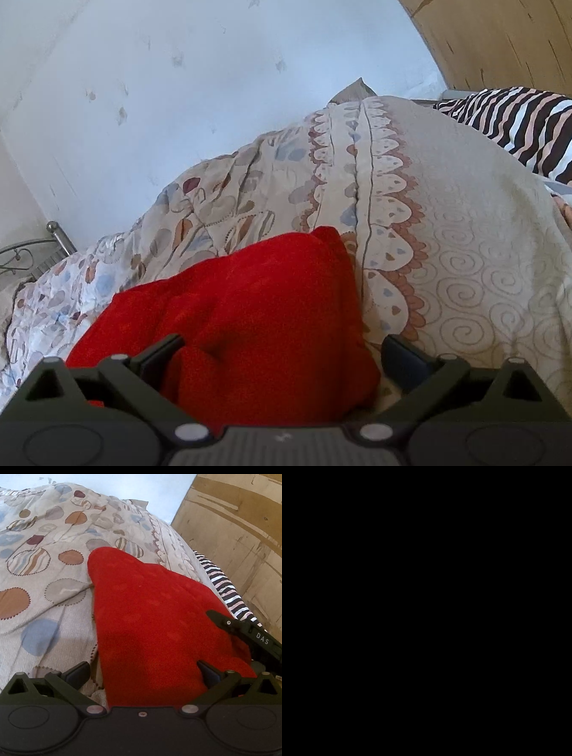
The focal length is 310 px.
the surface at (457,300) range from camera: 0.139 metres
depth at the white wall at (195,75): 1.292 metres
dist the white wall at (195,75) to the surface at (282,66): 0.399 metres
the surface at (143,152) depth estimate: 1.475 metres
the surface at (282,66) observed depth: 1.239 metres
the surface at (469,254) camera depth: 0.165 metres
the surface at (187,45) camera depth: 1.232 metres
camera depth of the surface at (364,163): 0.360 metres
